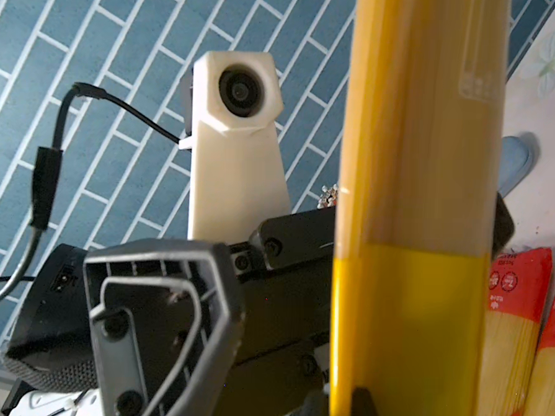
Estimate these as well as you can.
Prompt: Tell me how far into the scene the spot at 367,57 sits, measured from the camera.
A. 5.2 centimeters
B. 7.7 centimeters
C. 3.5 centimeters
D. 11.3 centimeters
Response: B.

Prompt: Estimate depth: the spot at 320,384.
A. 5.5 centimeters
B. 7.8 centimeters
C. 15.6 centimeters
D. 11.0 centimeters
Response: C.

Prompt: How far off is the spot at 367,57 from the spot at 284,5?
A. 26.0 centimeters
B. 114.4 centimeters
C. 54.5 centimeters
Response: C.

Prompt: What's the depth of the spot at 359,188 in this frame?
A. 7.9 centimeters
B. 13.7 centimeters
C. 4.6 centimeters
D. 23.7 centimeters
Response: A.

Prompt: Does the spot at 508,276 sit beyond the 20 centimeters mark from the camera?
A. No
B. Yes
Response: B.

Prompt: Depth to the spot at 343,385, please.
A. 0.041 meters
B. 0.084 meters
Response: B.

